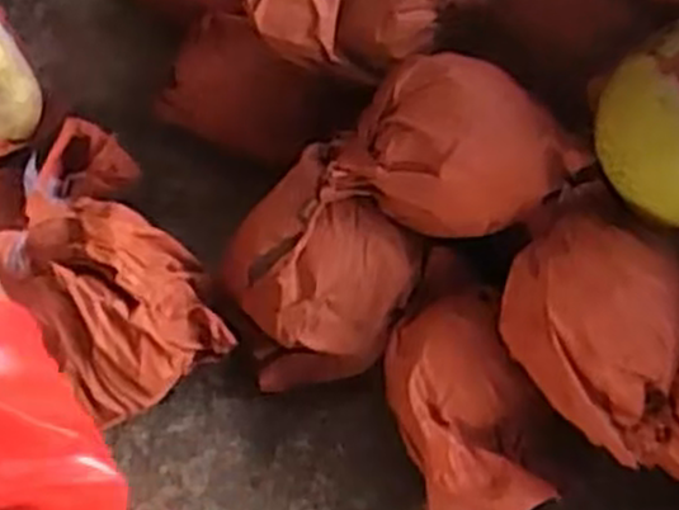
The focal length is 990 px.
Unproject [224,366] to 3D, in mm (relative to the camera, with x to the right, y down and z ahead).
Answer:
(-64, 62, 552)

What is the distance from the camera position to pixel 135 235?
0.51 m

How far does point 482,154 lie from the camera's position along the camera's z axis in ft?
1.54

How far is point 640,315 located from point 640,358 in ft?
0.06

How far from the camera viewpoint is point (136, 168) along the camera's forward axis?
1.982ft

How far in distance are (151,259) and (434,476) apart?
7.05 inches

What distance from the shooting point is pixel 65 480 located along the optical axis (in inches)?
9.09

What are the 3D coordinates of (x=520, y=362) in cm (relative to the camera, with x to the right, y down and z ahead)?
(8.8, 5.2, 47.6)

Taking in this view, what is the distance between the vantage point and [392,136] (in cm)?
48.1

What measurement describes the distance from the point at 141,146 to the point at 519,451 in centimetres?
30.8

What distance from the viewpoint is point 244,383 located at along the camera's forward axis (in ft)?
1.82

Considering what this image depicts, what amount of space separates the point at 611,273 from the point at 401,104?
0.13 metres

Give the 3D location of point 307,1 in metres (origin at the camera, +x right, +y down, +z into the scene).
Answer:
(-0.016, -0.131, 0.511)

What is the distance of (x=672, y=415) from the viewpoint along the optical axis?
18.35 inches

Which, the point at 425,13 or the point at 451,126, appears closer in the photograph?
the point at 451,126

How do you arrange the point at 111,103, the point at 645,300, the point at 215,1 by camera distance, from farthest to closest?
the point at 111,103 > the point at 215,1 > the point at 645,300

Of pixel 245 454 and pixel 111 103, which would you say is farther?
pixel 111 103

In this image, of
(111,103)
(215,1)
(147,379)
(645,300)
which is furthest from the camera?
(111,103)

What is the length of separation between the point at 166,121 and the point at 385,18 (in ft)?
0.60

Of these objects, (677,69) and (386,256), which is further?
(386,256)

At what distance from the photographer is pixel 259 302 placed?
0.50 m

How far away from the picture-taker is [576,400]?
452 mm

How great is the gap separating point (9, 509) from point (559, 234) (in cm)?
31.1
